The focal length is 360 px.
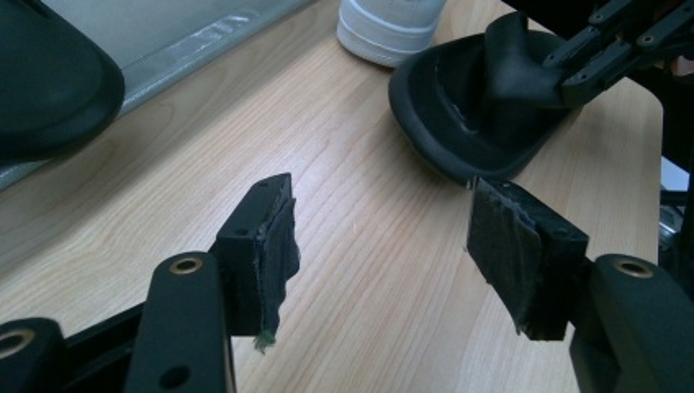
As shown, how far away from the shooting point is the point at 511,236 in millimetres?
86

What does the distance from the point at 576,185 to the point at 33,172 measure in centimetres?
37.3

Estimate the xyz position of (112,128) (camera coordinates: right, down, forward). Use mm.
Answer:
(-140, -41, 210)

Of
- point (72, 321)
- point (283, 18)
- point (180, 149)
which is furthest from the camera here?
point (283, 18)

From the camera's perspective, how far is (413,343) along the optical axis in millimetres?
193

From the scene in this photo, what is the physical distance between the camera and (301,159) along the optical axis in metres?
0.23

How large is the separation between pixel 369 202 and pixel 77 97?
167 mm

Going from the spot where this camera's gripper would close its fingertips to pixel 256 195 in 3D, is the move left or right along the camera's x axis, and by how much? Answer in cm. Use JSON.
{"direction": "left", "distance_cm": 3.4}

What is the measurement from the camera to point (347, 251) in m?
0.21

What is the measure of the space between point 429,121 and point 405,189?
48mm

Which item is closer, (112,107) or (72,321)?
(72,321)

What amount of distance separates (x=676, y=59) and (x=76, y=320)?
1.111 feet

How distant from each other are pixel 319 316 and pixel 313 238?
0.04m

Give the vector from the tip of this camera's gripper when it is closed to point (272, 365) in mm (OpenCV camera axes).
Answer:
(-46, 79, 58)

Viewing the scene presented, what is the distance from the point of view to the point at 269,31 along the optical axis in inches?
11.42

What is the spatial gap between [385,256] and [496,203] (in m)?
0.13

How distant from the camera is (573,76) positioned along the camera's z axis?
21.3 cm

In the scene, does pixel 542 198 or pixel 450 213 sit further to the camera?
pixel 542 198

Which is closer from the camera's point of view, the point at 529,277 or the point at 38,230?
the point at 529,277

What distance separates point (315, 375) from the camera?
0.565ft

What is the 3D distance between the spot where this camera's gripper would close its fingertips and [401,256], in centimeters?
11.4

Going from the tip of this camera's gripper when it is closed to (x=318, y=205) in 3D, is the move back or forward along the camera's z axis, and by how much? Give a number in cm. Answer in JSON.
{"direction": "forward", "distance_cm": 10.9}

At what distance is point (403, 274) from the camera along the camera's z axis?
21.2 centimetres

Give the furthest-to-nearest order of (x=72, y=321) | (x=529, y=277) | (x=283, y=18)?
(x=283, y=18) → (x=72, y=321) → (x=529, y=277)

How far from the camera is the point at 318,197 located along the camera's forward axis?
223mm

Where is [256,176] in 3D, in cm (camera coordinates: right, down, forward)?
(-5.6, -1.3, 21.9)

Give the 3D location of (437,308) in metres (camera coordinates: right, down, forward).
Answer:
(0.053, 0.065, 0.206)
